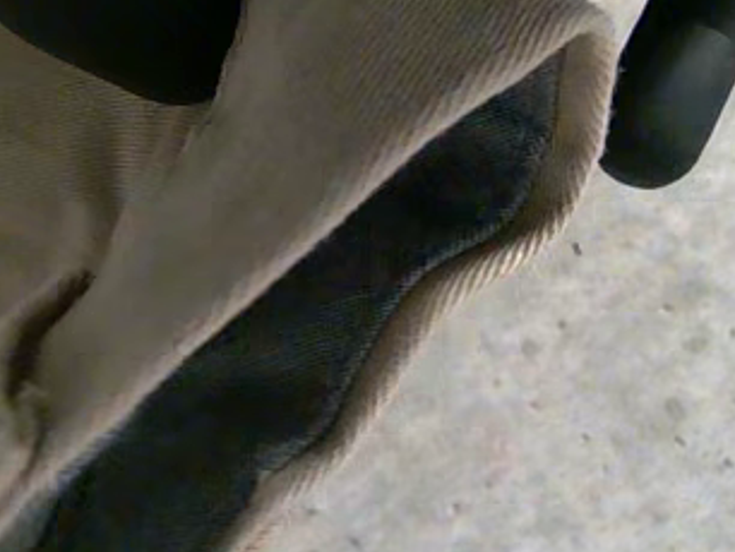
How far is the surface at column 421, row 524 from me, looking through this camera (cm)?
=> 69 centimeters.
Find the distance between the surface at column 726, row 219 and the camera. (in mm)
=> 668 millimeters.
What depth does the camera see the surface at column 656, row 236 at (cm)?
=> 68 centimeters.
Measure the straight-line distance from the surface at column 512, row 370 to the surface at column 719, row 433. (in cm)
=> 14 centimeters.
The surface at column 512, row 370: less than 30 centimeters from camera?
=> No.
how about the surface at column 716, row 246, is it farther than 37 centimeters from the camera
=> Yes.
